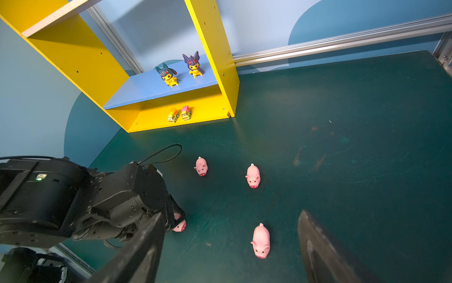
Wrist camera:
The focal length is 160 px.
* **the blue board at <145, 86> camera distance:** 24.0 in.
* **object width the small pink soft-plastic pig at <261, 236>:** 1.2 in.
